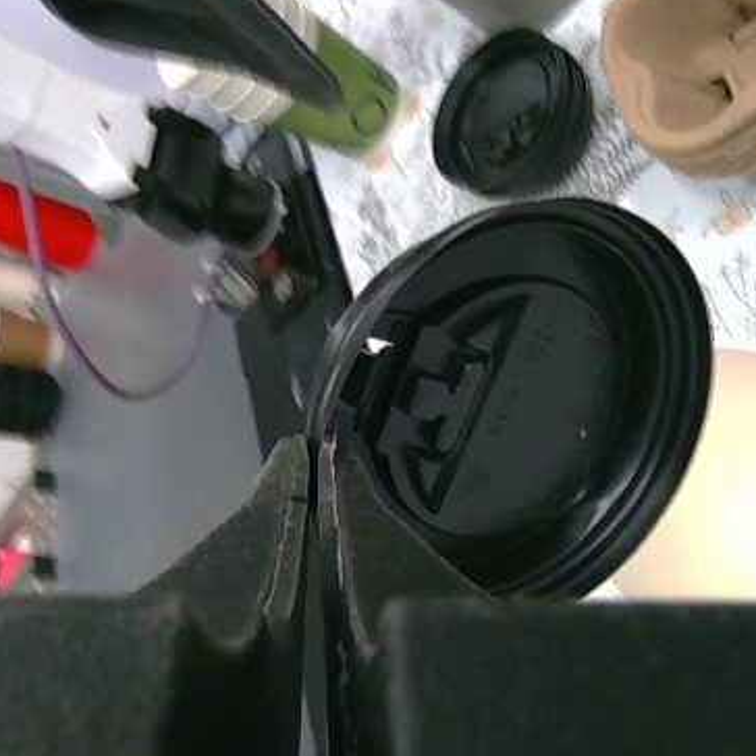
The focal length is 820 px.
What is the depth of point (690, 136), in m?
0.314
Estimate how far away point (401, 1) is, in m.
0.626
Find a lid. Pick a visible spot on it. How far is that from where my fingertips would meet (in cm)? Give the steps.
Where the fingertips would meet: pixel (317, 454), depth: about 14.9 cm
Lid: pixel (516, 111), depth: about 45.6 cm
Ahead = object depth - fingertip depth = 45.6 - 14.9 = 30.7 cm
Right of the fingertips: about 10.8 cm
Down from the fingertips: about -15.3 cm
Straight-line distance = sqrt(ahead^2 + right^2 + down^2) = sqrt(30.7^2 + 10.8^2 + (-15.3)^2) = 36.0 cm
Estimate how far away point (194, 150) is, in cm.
60.1
